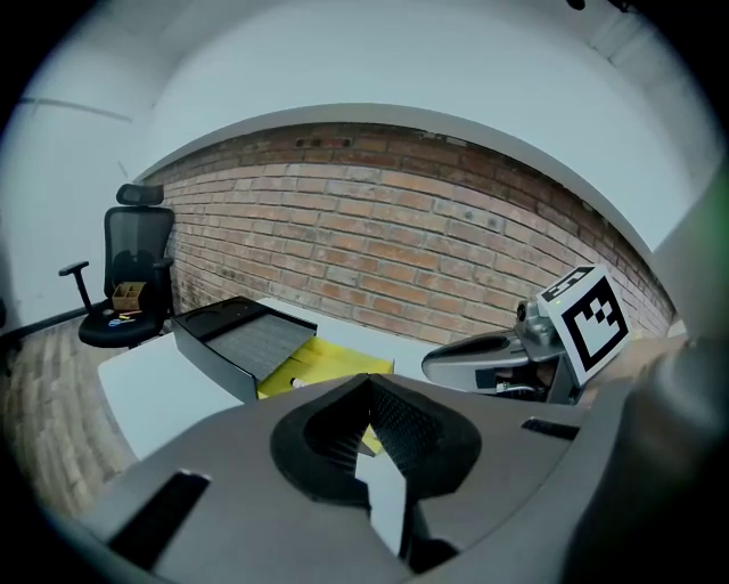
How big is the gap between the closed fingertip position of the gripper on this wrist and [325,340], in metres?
0.30

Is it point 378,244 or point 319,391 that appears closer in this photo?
point 319,391

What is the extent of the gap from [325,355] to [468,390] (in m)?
0.33

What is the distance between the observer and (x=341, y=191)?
530mm

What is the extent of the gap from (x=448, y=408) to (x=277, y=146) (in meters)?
0.89

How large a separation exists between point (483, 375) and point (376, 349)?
379 mm

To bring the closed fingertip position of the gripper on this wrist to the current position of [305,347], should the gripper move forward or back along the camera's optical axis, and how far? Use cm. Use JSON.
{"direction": "forward", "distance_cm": 28.4}

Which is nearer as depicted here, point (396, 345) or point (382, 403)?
point (382, 403)

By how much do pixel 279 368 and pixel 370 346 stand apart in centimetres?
26.4

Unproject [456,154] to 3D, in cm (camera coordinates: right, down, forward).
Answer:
(29.4, -44.4, 43.3)

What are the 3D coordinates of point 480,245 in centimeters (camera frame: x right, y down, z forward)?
(36.5, -14.5, 48.1)

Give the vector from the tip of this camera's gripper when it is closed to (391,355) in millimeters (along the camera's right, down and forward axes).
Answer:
(65, 130, 359)

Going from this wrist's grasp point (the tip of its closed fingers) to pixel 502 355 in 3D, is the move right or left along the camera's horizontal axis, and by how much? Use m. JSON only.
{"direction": "right", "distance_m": 0.111}

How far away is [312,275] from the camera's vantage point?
0.61 metres

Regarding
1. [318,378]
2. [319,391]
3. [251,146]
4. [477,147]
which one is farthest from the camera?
[251,146]

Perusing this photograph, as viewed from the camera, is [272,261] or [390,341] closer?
[390,341]

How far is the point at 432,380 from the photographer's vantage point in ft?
0.54

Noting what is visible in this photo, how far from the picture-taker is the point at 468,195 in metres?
0.46

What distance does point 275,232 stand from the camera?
1.978 feet

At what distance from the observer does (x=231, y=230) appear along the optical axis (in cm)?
64.4

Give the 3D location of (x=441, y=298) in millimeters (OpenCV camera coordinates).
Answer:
(248, 24, 537)

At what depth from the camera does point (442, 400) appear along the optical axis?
70 millimetres

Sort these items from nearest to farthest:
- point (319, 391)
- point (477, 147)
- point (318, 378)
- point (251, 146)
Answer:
point (319, 391) < point (318, 378) < point (477, 147) < point (251, 146)

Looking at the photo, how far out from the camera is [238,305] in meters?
0.37

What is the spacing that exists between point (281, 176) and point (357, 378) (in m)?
0.75

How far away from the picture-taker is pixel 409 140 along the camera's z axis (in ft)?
1.48

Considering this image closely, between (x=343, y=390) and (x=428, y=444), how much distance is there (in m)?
0.05
